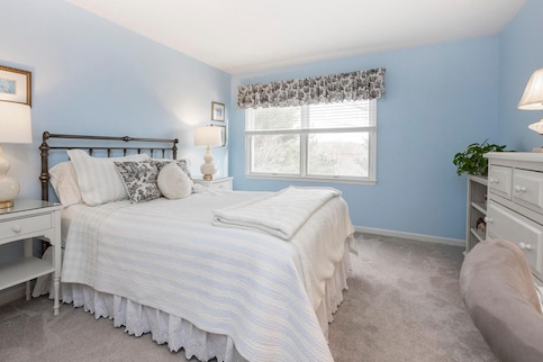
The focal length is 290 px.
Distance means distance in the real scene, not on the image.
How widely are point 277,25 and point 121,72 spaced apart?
67.9 inches

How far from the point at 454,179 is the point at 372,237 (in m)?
1.22

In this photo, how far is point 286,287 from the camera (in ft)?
4.64

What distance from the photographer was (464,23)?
308 cm

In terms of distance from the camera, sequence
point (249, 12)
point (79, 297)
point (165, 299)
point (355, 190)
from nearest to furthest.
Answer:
point (165, 299)
point (79, 297)
point (249, 12)
point (355, 190)

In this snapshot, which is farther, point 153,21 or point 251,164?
point 251,164

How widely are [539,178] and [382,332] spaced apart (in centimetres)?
126

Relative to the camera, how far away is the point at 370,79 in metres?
3.86

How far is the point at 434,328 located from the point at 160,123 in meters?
3.27

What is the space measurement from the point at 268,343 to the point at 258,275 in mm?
295

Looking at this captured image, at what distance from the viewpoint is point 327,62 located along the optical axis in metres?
4.16

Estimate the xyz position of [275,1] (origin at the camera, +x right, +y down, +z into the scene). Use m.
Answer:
(0.03, -1.60, 2.50)

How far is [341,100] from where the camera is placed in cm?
407

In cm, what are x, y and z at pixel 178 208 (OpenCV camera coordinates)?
(-73, 21, 221)

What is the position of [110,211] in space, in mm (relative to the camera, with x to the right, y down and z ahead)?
(-1168, 219, 2042)

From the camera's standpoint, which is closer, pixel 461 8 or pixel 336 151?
pixel 461 8

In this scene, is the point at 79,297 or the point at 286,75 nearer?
the point at 79,297

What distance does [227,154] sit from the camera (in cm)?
490

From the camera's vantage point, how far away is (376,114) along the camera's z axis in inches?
158

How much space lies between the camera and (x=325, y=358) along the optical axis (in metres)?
1.37

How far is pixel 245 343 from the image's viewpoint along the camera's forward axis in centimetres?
142

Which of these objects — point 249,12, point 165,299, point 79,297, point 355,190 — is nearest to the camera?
point 165,299

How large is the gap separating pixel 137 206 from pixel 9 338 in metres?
1.07
